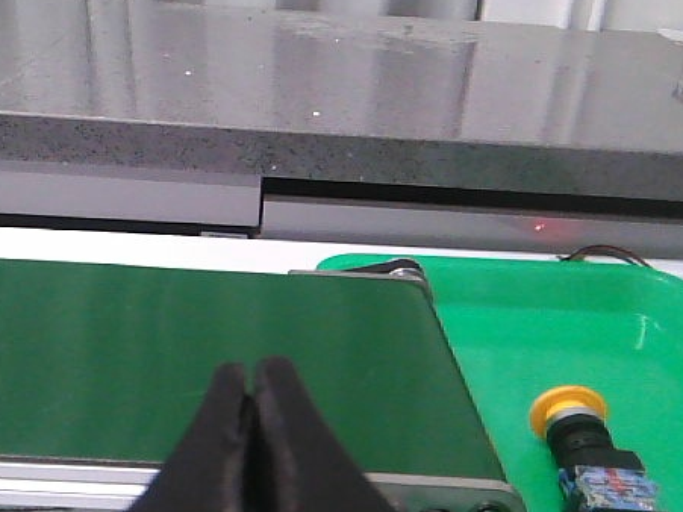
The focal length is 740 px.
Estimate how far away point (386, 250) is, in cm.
60.0
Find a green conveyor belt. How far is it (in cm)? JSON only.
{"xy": [76, 347], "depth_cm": 33.2}
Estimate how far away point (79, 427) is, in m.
0.285
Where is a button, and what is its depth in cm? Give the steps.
Position in the image: (597, 468)
Edge pixels: (563, 490), (637, 455)
Size in pixels = sqrt((637 - 563)^2 + (490 - 455)^2) = 82 px
Actual size: about 3.8 cm
Depth = focal length * actual size / size in pixels = 740 * 3.8 / 82 = 34.3 cm
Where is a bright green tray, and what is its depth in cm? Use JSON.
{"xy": [665, 326], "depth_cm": 49.9}
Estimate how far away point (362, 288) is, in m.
0.397
